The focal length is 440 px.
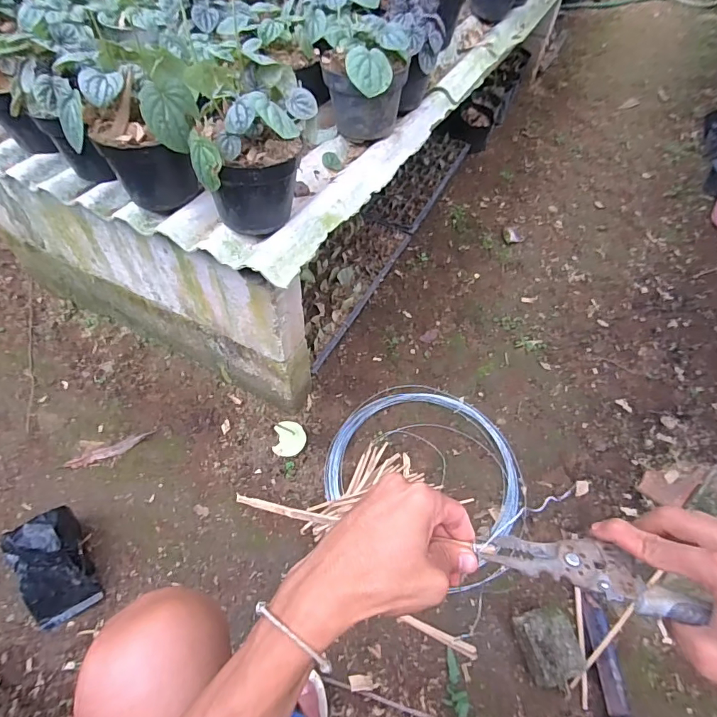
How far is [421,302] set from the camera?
1.127m

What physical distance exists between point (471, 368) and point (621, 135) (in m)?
1.341

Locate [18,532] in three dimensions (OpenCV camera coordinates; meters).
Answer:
(-0.505, 0.258, 0.653)

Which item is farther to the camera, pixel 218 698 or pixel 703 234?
pixel 703 234

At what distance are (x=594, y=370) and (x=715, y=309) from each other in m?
0.414

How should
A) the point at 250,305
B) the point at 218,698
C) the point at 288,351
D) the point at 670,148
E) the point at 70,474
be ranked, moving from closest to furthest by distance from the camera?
1. the point at 218,698
2. the point at 250,305
3. the point at 288,351
4. the point at 70,474
5. the point at 670,148

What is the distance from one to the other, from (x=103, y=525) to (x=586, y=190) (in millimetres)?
1625

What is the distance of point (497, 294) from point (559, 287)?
18.0cm

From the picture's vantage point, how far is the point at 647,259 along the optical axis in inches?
49.54

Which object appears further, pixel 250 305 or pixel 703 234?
pixel 703 234

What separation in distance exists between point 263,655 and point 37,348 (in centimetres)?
101.0

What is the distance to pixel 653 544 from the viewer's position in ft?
1.024

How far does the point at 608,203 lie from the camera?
1.422 m

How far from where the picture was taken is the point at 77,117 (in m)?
0.477

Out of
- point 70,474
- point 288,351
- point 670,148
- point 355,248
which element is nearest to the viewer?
point 288,351

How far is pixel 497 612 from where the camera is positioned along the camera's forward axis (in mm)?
723

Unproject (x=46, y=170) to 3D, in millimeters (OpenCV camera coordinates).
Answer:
(-484, -291, 682)

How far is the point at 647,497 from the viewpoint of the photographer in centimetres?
83.0

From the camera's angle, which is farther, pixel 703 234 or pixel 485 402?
pixel 703 234

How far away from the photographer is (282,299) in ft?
2.186

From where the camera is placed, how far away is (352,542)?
28.6 centimetres

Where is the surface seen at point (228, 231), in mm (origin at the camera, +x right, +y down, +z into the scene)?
(-168, -165, 569)

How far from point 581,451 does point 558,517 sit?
5.87 inches
